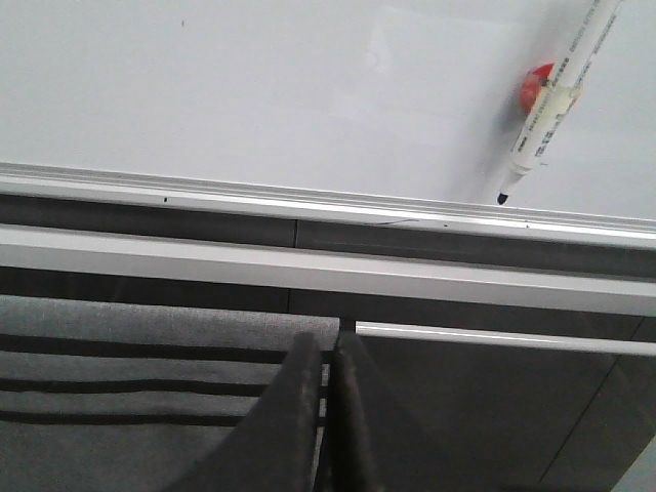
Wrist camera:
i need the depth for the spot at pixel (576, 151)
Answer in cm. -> Looks like 27.9 cm.
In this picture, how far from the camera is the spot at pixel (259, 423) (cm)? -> Maybe 7.6 cm.
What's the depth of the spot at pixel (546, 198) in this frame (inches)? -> The spot at pixel (546, 198) sits about 11.6 in away.
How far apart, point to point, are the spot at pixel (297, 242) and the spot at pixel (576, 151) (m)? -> Best guess: 0.169 m.
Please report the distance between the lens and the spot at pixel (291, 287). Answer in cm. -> Estimated at 32.6 cm.
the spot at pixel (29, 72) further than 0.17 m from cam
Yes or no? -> Yes
